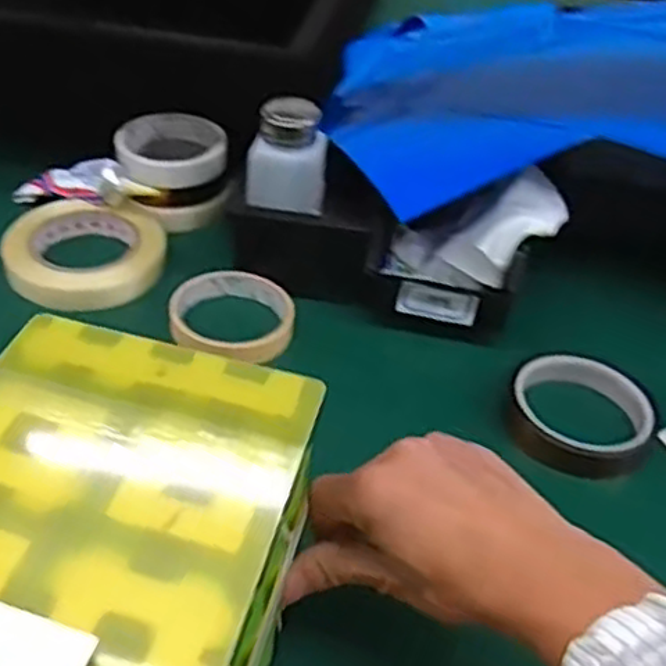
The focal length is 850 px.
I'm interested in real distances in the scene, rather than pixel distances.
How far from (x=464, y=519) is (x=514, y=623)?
0.045 metres

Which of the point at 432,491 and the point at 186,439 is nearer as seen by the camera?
the point at 186,439

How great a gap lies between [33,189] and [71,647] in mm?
526

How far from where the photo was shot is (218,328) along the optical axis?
635 millimetres

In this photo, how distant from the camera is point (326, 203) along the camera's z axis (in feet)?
2.084

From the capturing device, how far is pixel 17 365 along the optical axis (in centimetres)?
34.8

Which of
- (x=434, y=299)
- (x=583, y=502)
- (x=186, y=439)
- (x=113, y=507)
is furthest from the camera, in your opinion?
(x=434, y=299)

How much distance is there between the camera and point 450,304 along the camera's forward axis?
1.960 ft

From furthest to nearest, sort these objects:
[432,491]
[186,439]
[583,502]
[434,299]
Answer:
[434,299]
[583,502]
[432,491]
[186,439]

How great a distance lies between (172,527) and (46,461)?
0.058m

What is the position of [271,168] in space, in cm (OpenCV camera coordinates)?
(-4.4, -11.7, 59.7)

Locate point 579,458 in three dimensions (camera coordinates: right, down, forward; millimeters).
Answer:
(148, 76, 537)

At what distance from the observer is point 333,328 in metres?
0.608

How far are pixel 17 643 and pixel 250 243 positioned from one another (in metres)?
0.399

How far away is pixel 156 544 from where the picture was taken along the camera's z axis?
293mm

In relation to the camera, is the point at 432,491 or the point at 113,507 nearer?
the point at 113,507

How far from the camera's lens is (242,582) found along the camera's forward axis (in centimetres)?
28.5

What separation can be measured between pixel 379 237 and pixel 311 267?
0.053m

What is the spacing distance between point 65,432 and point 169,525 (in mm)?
62

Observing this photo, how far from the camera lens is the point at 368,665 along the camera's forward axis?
445mm

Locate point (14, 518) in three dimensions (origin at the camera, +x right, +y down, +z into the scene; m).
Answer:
(-0.114, 0.067, 0.294)

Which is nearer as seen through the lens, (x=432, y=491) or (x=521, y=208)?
(x=432, y=491)

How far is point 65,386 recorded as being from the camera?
0.346 m
